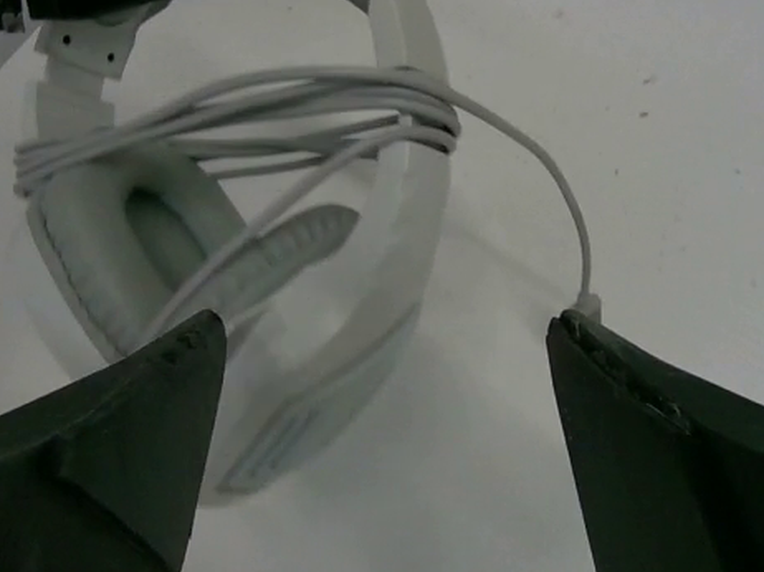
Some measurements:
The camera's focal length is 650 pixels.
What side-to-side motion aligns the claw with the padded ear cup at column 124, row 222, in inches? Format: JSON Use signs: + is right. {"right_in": -3.7}
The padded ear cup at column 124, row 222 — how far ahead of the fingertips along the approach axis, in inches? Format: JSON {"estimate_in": 2.9}
